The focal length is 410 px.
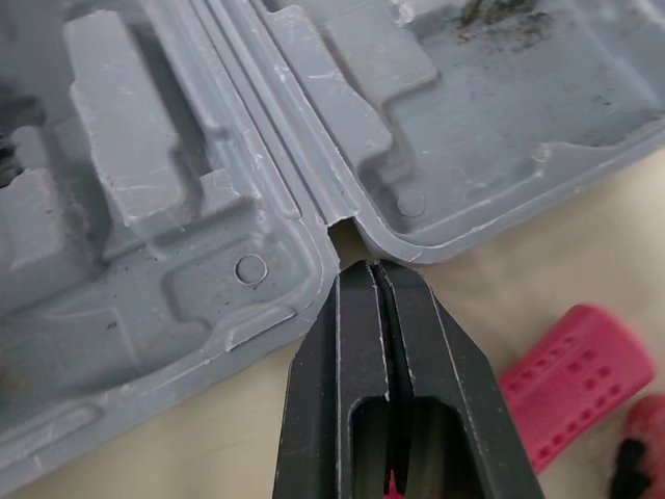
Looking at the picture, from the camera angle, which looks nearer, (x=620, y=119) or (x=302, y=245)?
(x=302, y=245)

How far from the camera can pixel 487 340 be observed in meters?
0.11

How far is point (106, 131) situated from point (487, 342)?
0.377 feet

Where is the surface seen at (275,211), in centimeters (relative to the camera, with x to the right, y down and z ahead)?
(-1.4, -0.9, 9.7)

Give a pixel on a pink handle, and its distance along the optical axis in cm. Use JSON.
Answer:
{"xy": [577, 379], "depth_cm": 9.8}

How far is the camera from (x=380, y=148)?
10.2 cm

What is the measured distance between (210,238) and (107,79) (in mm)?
54

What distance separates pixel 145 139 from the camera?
4.11 inches

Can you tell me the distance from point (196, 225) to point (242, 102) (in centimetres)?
3.3

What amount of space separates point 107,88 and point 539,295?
5.18 inches

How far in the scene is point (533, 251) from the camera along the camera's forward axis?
0.373 feet

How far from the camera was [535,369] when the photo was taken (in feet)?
0.32

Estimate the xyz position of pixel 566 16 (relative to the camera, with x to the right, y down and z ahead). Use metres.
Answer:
(0.074, -0.075, 0.128)

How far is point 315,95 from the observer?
10.5 cm

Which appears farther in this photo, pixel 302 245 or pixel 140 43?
pixel 140 43

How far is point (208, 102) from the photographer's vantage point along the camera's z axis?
0.10m

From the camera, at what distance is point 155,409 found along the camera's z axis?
0.08 metres
